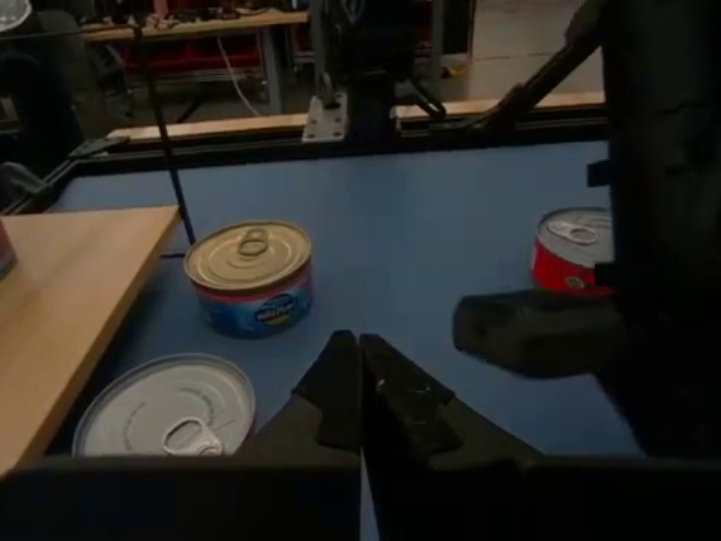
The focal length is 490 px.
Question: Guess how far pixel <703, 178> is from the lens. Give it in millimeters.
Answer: about 152 millimetres

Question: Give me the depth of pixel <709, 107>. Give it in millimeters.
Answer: about 151 millimetres

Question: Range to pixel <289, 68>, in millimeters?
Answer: about 3088 millimetres

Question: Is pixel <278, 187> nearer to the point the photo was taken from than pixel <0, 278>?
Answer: no

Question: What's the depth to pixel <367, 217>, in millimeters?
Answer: about 438 millimetres

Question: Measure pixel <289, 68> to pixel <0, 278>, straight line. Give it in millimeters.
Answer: about 3076 millimetres

